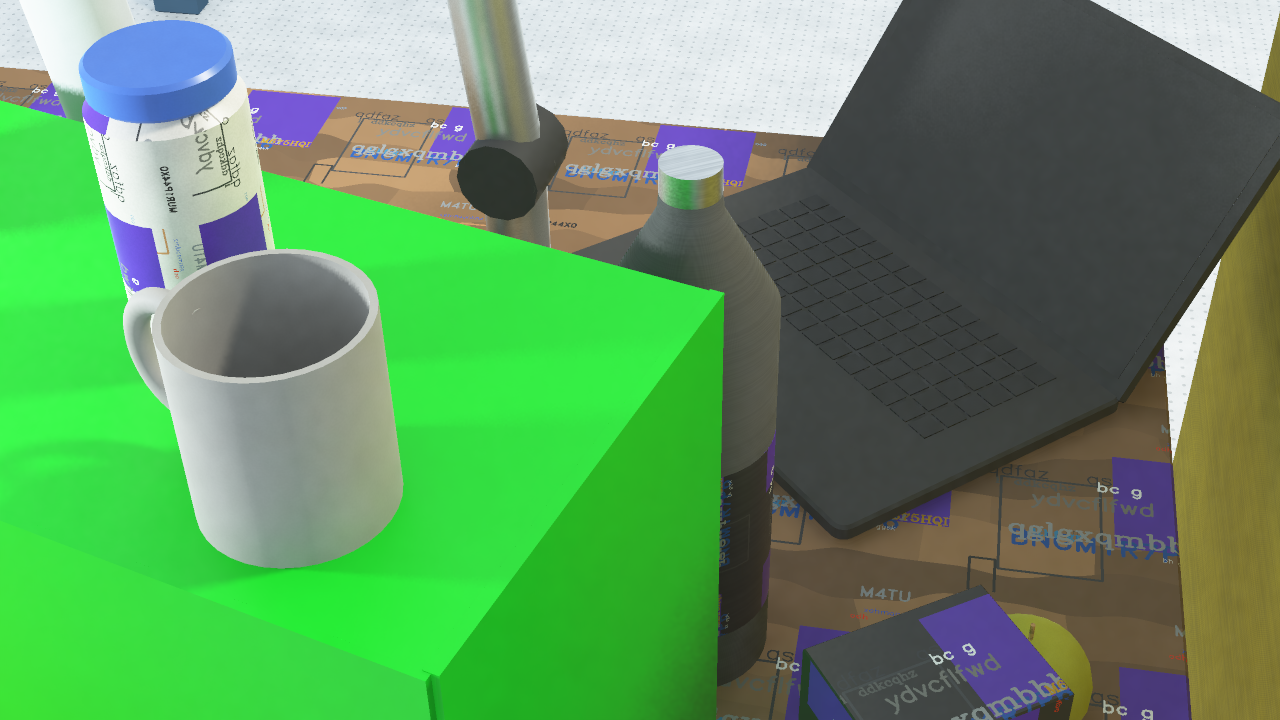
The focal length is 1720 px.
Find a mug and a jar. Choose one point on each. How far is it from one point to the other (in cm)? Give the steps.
Mug: pixel (280, 434), depth ≈ 58.0 cm
Jar: pixel (173, 150), depth ≈ 64.1 cm
Gap in the image plane ≈ 11.6 cm
Depth gap = 64.1 − 58.0 = 6.1 cm
Straight-line distance = √(gap in the image plane² + depth gap²) = √(11.6² + 6.1²) = 13.1 cm
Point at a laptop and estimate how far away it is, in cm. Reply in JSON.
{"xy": [990, 243], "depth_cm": 120.5}
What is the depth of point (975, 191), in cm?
122.2
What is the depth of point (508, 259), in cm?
76.7
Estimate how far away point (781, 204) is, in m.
1.30
